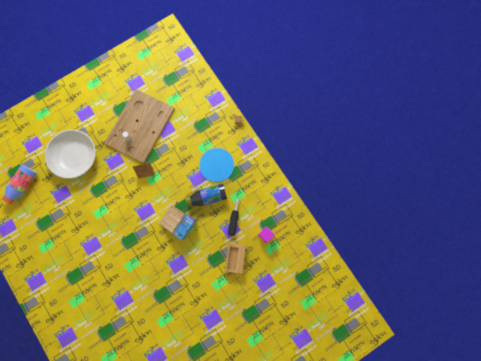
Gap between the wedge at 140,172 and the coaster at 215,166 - 0.13 metres
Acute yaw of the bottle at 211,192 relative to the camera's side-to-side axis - 16°
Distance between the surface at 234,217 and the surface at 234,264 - 0.13 metres
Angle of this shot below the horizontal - 79°
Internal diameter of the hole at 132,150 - 0.02 metres
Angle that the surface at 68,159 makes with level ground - 0°
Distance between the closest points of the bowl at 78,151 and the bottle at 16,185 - 0.04 metres
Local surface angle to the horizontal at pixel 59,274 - 0°
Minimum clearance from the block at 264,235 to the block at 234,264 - 0.05 metres
